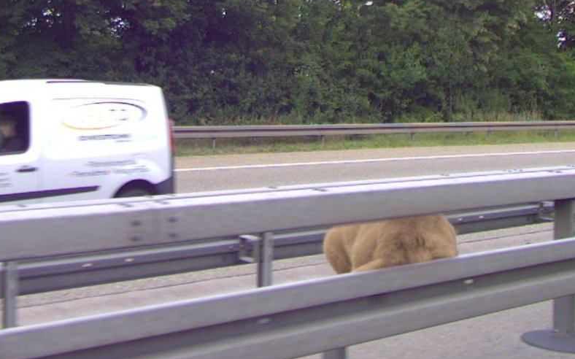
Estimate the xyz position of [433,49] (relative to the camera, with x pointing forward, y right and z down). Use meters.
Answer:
(28.81, 5.54, -4.85)

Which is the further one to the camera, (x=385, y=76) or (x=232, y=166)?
(x=385, y=76)

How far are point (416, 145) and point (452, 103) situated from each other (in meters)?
8.27

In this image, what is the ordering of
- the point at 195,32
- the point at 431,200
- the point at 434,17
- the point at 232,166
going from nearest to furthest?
1. the point at 431,200
2. the point at 232,166
3. the point at 195,32
4. the point at 434,17

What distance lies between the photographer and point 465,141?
980 inches

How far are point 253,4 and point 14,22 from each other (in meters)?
7.22

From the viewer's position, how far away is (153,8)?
19.4 meters

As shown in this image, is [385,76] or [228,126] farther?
[385,76]

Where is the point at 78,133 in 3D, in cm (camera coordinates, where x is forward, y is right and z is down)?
(773, -231, -47)

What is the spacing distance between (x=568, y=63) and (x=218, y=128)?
2952cm

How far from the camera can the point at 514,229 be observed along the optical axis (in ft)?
33.4

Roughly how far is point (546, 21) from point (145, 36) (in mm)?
25533

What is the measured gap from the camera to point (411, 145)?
74.2 ft

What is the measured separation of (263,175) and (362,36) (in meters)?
18.8

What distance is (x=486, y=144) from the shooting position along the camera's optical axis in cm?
2383

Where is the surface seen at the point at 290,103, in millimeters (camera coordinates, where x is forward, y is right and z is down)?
(24653, 74, -2461)

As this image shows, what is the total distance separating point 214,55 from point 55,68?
5.24 m

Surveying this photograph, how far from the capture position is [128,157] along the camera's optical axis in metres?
8.10

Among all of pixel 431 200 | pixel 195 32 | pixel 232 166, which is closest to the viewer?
pixel 431 200

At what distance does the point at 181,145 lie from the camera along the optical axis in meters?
8.58

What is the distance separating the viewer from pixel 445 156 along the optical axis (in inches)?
767

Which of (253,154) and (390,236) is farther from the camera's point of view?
(253,154)

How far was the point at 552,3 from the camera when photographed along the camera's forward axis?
4001cm
